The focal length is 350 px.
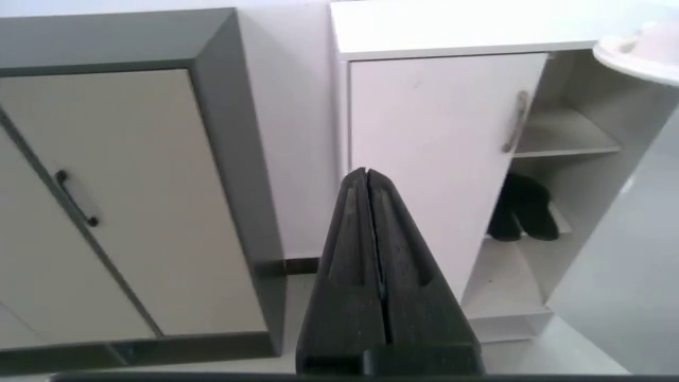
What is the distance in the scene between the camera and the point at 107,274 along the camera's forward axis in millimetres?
652

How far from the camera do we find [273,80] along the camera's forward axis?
0.712 meters

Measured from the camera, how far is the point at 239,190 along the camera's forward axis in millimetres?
575

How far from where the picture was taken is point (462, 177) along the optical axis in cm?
54.4

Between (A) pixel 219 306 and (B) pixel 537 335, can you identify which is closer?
(A) pixel 219 306

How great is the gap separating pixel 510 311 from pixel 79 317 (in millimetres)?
978

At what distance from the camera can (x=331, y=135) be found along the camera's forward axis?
801 millimetres

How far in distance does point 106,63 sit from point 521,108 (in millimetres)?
512

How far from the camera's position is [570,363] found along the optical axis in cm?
91.2

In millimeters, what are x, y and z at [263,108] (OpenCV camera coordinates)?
(-155, -179, 749)

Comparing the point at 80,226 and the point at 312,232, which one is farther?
the point at 312,232

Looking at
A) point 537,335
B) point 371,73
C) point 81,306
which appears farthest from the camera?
point 537,335

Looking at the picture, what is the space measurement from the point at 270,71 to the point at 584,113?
63.4 cm

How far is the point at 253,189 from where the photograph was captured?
0.681m

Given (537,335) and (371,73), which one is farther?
(537,335)

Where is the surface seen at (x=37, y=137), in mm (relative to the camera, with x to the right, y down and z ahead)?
(-389, -72, 461)

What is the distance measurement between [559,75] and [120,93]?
0.809 metres

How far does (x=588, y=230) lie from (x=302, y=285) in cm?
74.8

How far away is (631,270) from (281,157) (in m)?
0.740

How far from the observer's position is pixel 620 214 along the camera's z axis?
2.054 ft

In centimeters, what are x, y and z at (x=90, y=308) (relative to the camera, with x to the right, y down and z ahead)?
(-50.5, 23.7, 72.5)

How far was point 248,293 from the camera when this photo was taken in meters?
0.707

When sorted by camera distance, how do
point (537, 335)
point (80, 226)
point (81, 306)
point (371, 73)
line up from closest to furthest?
point (371, 73) → point (80, 226) → point (81, 306) → point (537, 335)
